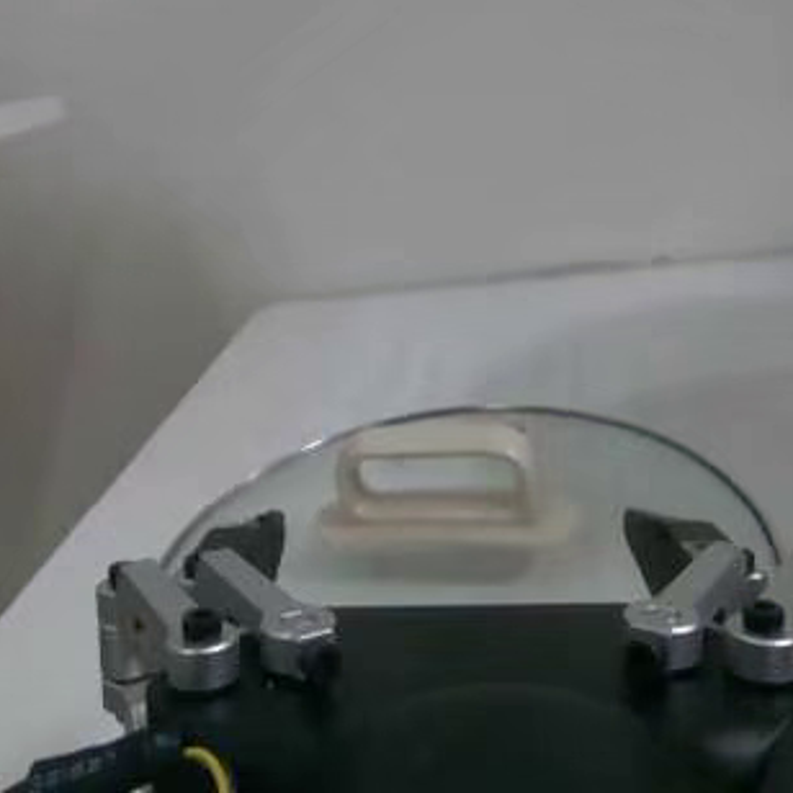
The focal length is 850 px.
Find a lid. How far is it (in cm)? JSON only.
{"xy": [459, 505], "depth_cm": 36.8}
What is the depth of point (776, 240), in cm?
68.3
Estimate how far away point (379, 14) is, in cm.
66.5
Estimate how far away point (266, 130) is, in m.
0.713
